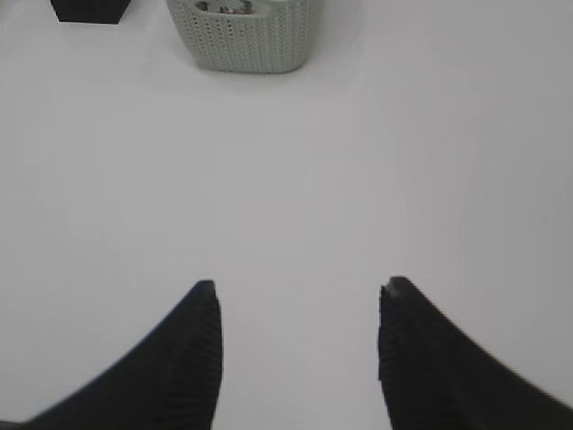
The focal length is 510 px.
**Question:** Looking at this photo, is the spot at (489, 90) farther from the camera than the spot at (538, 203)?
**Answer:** yes

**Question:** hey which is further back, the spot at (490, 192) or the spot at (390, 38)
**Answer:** the spot at (390, 38)

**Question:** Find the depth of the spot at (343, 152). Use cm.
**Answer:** approximately 45.3 cm

